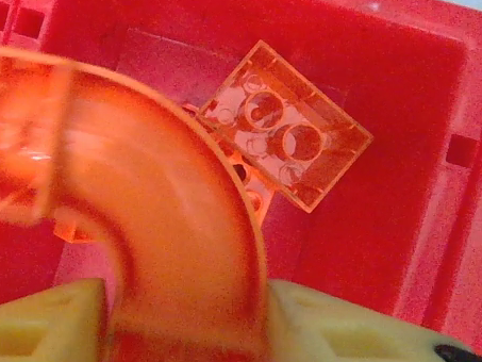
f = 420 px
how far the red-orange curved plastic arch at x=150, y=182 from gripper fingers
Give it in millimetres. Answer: I'd put it at 32 mm.
